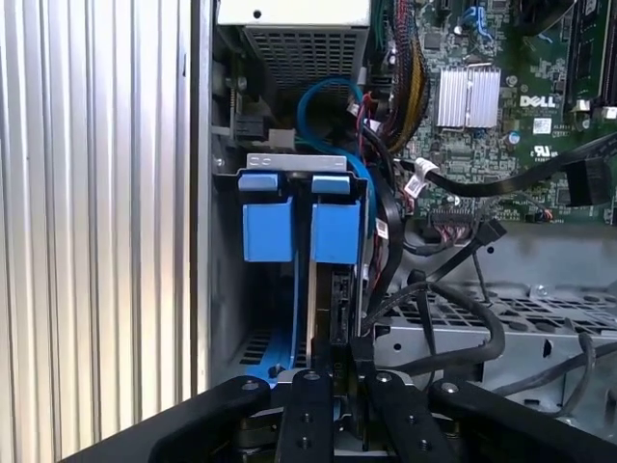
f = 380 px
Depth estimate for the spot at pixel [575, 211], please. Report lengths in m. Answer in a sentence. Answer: The spot at pixel [575, 211] appears at a camera distance of 0.295 meters.
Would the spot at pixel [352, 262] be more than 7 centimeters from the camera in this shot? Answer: yes
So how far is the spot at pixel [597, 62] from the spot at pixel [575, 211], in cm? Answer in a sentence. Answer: Measured point to point, the spot at pixel [597, 62] and the spot at pixel [575, 211] are 10.7 centimeters apart.
